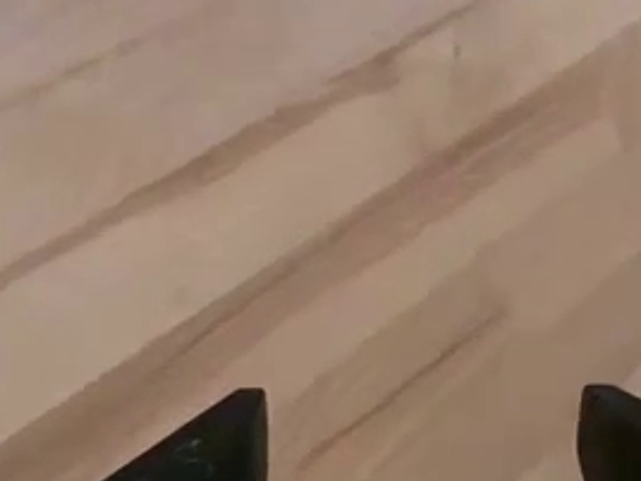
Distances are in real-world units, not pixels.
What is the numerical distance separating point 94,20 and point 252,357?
13.1 centimetres

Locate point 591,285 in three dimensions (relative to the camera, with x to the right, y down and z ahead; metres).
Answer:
(0.128, 0.021, 0.358)

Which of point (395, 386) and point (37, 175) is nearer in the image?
point (37, 175)

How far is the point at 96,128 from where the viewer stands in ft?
0.89

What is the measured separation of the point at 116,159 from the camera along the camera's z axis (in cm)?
27.4

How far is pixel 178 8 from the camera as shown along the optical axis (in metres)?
0.29

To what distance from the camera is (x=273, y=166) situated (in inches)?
11.70

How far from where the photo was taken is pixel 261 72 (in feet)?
0.98

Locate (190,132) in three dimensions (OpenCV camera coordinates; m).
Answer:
(-0.047, -0.038, 0.285)

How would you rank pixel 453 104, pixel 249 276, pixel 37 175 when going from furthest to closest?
pixel 453 104, pixel 249 276, pixel 37 175

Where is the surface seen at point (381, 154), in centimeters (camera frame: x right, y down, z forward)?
(2.5, -3.4, 31.6)

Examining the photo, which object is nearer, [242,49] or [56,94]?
[56,94]

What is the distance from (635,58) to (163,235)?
246 millimetres

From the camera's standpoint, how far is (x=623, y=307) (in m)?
0.36

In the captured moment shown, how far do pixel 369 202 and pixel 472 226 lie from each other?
50 millimetres

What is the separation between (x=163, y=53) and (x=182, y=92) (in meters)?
0.01

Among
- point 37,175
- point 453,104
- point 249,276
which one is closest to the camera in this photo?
point 37,175

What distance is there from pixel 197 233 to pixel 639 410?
21.1cm

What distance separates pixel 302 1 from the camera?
30.6cm

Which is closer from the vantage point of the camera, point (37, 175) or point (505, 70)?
point (37, 175)

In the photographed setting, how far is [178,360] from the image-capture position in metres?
0.28

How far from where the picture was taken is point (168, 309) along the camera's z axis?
278 mm

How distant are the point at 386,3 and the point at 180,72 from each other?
3.64 inches
